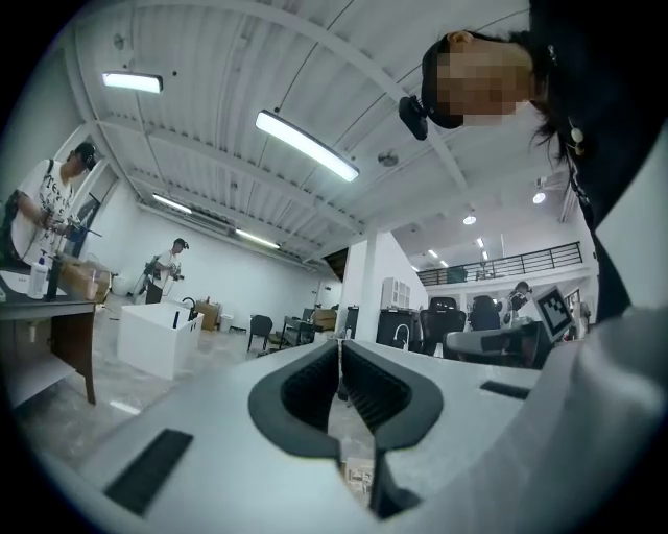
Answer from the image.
true distance point (450, 337) to point (376, 264):
8 ft.
spatial distance point (394, 201) to point (404, 344):
7 ft.
straight-line distance point (284, 252) to point (255, 225):
5 ft.
point (404, 344) distance from viewpoint:
5 ft.
further back: point (450, 337) or point (258, 241):
Point (258, 241).
